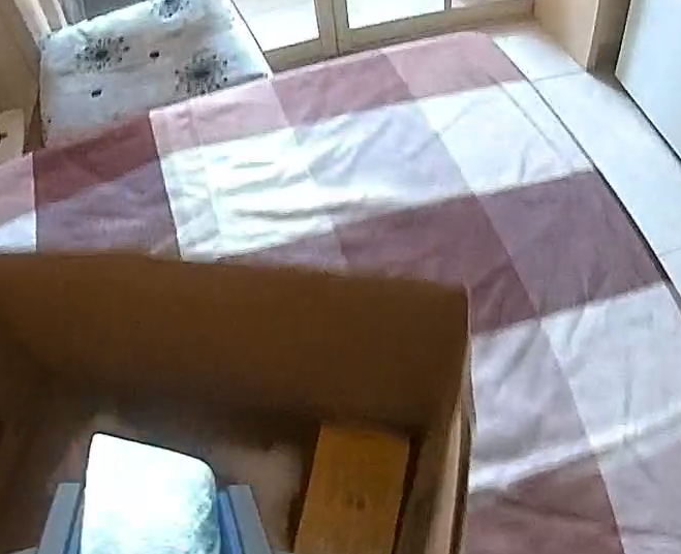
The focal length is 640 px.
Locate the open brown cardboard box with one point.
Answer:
(449, 445)

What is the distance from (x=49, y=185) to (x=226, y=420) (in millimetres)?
276

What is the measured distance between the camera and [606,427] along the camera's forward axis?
35.0 centimetres

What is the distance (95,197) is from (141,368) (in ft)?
0.717

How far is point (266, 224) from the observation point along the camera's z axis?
435 mm

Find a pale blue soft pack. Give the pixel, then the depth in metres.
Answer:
[149,537], 0.096 metres

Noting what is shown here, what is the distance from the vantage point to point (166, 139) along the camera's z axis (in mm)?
483

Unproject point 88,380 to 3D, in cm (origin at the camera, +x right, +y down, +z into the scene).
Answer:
(-13.1, 5.4, 31.0)

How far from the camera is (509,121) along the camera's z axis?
48.8 cm

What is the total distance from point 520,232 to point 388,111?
0.478 ft

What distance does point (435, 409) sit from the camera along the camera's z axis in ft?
0.835

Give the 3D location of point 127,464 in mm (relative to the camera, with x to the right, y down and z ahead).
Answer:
(-38, 34, 108)

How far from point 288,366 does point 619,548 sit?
0.219 meters

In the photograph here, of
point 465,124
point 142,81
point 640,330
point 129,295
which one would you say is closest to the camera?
point 129,295

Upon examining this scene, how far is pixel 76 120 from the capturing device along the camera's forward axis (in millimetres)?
953

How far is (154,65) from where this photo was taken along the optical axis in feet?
3.362

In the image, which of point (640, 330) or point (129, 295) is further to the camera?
point (640, 330)

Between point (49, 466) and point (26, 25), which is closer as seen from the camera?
point (49, 466)

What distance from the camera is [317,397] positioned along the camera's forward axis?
28.5cm
